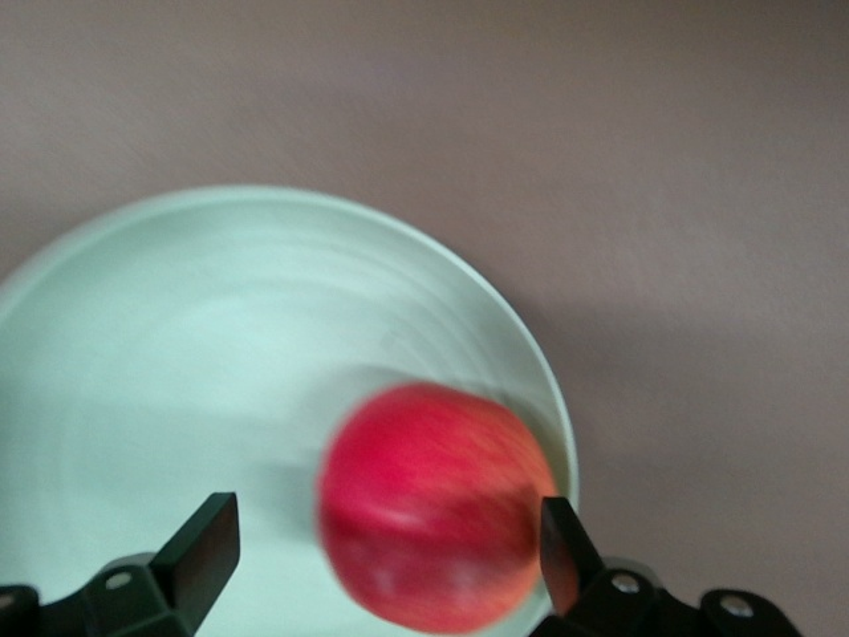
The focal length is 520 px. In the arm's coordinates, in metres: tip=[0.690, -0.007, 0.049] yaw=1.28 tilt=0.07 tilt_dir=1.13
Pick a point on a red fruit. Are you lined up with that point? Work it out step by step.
Red fruit: at (434, 481)
Spot straight below the gripper: (394, 507)
Gap right in the image ≈ 0.012 m
Gap up in the image ≈ 0.014 m
Image right, in the arm's axes = (cos(yaw), sin(yaw)) = (cos(1.28), sin(1.28)) = (0.287, 0.958)
Image up, in the arm's axes = (-sin(yaw), cos(yaw)) = (-0.958, 0.287)
Move = gap right × image right + gap up × image up = 0.012 × (0.287, 0.958) + 0.014 × (-0.958, 0.287) = (-0.010, 0.016) m
Target = tip + move = (0.690, -0.007) + (-0.010, 0.016) = (0.680, 0.009) m
Distance to move = √((-0.010)² + 0.016²) = 0.019 m
Lined up (within 0.02 m)? 0.019 < 0.02, so yes
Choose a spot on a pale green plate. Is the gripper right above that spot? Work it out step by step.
Pale green plate: at (190, 344)
Spot straight below the gripper: (394, 507)
Gap right in the image ≈ -0.077 m
Gap up in the image ≈ 0.047 m
Image right, in the arm's axes = (cos(yaw), sin(yaw)) = (cos(1.28), sin(1.28)) = (0.287, 0.958)
Image up, in the arm's axes = (-sin(yaw), cos(yaw)) = (-0.958, 0.287)
Move = gap right × image right + gap up × image up = -0.077 × (0.287, 0.958) + 0.047 × (-0.958, 0.287) = (-0.067, -0.060) m
Target = tip + move = (0.690, -0.007) + (-0.067, -0.060) = (0.623, -0.067) m
Distance to move = √((-0.067)² + (-0.060)²) = 0.090 m
Lined up (within 0.02 m)? 0.090 ≥ 0.02, so no
